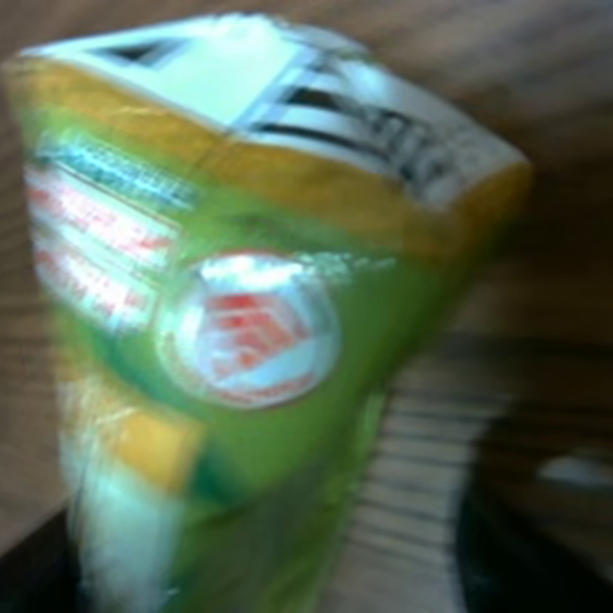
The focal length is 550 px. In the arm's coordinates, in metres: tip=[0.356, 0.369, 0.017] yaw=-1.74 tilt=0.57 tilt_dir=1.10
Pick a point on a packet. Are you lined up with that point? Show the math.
Packet: pixel (271, 198)
Spot straight below the gripper: (341, 452)
Error right in the picture ~ 0.015 m (measured in the arm's xy plane; from this camera angle, the point appears left of the landing spot)
Error up in the picture ~ 0.054 m
Picture right, in the arm's axes = (cos(yaw), sin(yaw)) = (cos(-1.74), sin(-1.74)) = (-0.168, -0.986)
Picture up, in the arm's axes = (-sin(yaw), cos(yaw)) = (0.986, -0.168)
Move = error right * picture right + error up * picture up = 0.015 * (-0.168, -0.986) + 0.054 * (0.986, -0.168) = (0.051, -0.024) m
New position = tip + move = (0.356, 0.369) + (0.051, -0.024) = (0.407, 0.345) m
Length of the move = sqrt(0.051**2 + (-0.024)**2) = 0.056 m
Lined up (within 0.02 m)? 0.056 >= 0.02, so no
